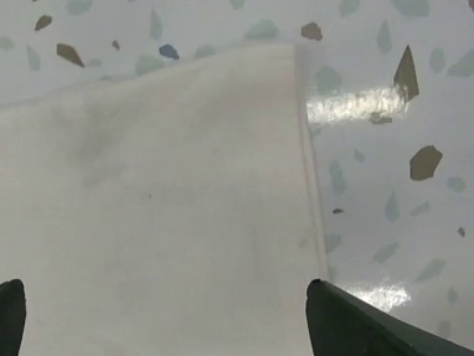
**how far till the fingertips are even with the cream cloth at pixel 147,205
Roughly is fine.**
0.11 meters

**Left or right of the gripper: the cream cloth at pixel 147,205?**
Left

